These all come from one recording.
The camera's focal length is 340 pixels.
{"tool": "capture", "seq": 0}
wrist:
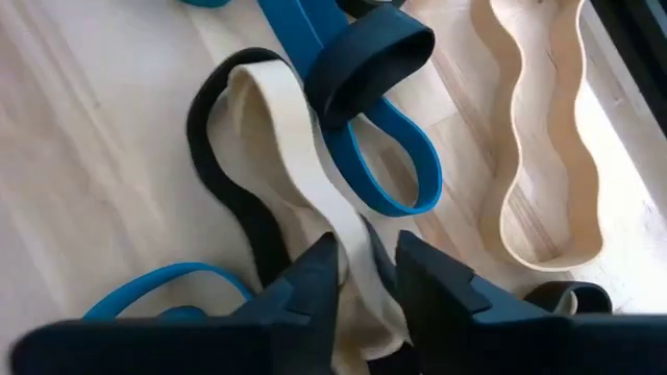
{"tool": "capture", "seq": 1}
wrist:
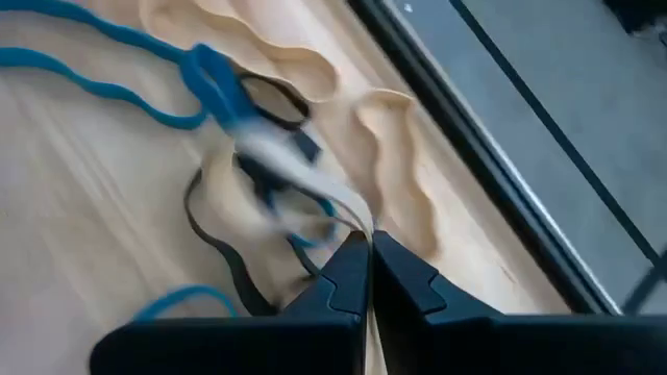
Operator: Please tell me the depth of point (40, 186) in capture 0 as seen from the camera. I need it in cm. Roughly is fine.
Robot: 12
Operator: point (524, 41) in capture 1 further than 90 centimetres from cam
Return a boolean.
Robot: True
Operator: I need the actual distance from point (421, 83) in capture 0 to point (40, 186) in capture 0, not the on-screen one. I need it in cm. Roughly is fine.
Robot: 16
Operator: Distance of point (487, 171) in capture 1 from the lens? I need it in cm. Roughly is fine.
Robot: 28
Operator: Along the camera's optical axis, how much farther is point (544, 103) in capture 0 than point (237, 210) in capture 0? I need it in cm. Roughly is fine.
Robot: 2
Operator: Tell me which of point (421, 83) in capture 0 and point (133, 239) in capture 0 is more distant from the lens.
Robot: point (421, 83) in capture 0
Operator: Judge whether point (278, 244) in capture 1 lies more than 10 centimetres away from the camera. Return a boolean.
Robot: True
